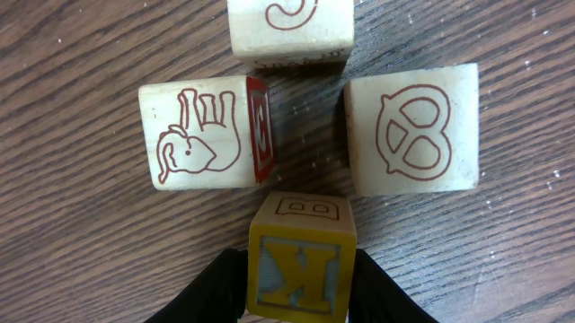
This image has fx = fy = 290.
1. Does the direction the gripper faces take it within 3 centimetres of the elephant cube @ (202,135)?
no
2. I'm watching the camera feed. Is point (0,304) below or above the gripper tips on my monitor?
In the image, point (0,304) is below the gripper tips.
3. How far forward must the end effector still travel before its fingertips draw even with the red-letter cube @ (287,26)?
Looks like 0.6 centimetres.
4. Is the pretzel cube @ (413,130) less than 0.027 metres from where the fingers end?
no
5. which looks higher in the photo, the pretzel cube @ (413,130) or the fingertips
In the photo, the pretzel cube @ (413,130) appears higher than the fingertips.
